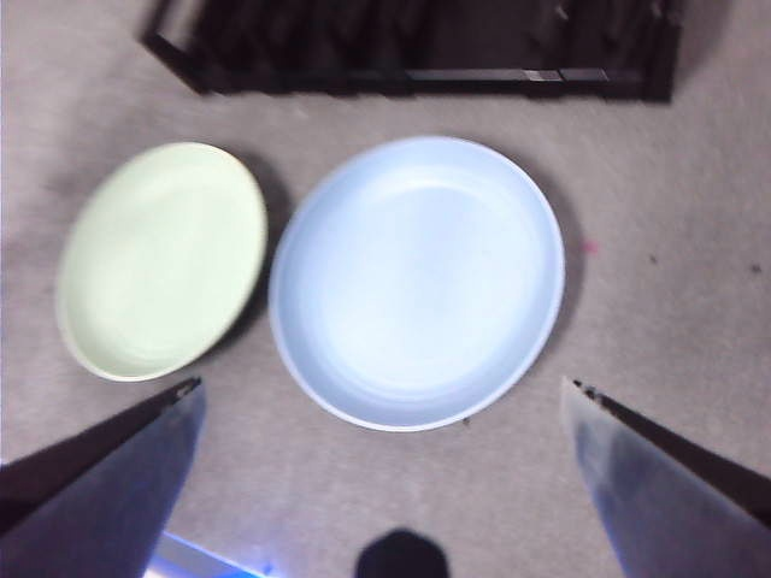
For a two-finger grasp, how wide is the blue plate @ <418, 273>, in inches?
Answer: The span of the blue plate @ <418, 273> from edge to edge is 7.8 in.
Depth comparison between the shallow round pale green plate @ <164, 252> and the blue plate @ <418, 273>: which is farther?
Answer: Comparing the blue plate @ <418, 273> and the shallow round pale green plate @ <164, 252>, the more distant object is the shallow round pale green plate.
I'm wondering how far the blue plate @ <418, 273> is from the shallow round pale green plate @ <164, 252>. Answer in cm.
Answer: Going straight from the shallow round pale green plate @ <164, 252> to the blue plate @ <418, 273> covers 22.9 cm.
